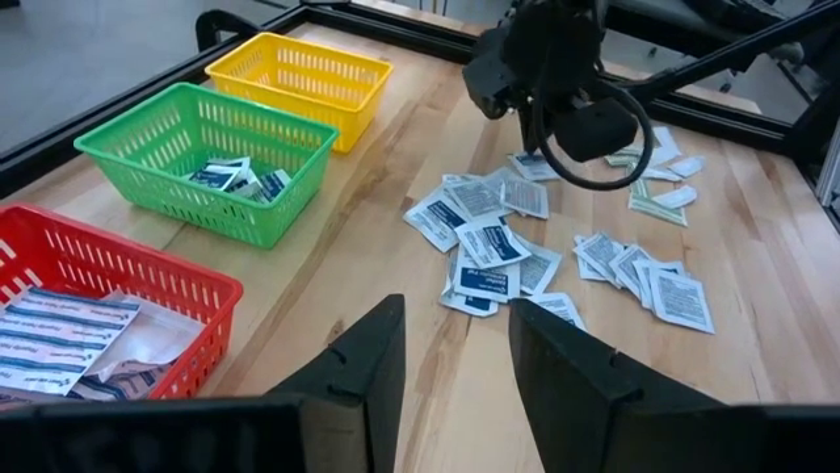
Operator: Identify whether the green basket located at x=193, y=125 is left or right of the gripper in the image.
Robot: left
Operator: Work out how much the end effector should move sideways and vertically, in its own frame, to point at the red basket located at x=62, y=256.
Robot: left by 230 mm / down by 41 mm
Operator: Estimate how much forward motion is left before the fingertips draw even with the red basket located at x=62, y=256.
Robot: 139 mm
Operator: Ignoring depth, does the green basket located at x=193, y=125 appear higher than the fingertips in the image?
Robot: yes
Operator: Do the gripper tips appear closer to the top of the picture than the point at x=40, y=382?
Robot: yes
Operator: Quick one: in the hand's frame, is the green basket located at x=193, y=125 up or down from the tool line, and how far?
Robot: up by 23 mm
